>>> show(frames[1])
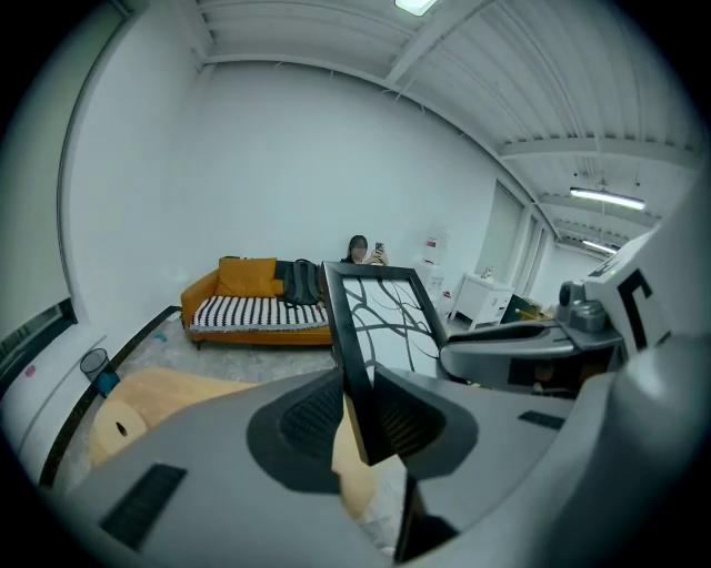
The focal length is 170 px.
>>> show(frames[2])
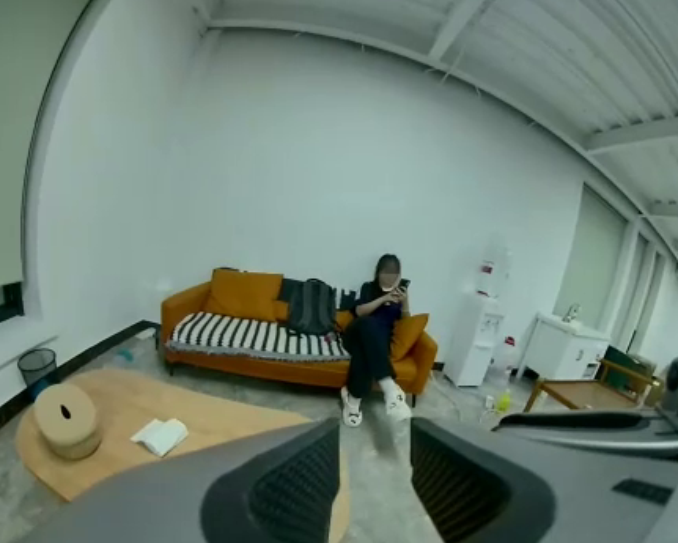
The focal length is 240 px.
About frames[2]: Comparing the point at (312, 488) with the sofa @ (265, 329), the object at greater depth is the sofa @ (265, 329).
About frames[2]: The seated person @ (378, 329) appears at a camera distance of 4 feet.
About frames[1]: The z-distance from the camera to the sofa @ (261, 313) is 4 feet.
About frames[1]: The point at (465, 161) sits 6 feet from the camera.
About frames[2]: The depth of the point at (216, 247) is 6 feet.
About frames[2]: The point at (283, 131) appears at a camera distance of 6 feet.
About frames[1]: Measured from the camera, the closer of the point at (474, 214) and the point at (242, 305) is the point at (242, 305).
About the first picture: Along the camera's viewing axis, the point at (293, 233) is 5 feet out.
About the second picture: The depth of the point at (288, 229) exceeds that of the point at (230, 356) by 2 feet.
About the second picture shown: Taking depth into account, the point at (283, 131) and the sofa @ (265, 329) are 5 feet apart.
